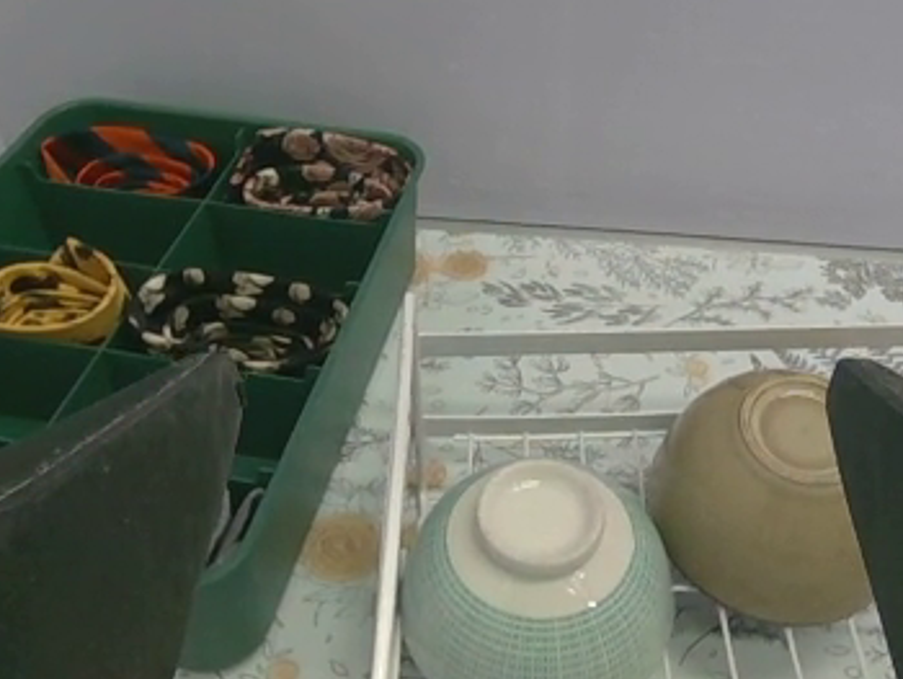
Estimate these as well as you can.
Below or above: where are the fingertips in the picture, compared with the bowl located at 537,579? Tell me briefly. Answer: In the picture, the fingertips are above the bowl located at 537,579.
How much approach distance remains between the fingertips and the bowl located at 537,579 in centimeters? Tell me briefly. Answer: 6 cm or so.
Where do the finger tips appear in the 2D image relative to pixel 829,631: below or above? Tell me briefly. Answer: In the 2D image, the finger tips are above pixel 829,631.
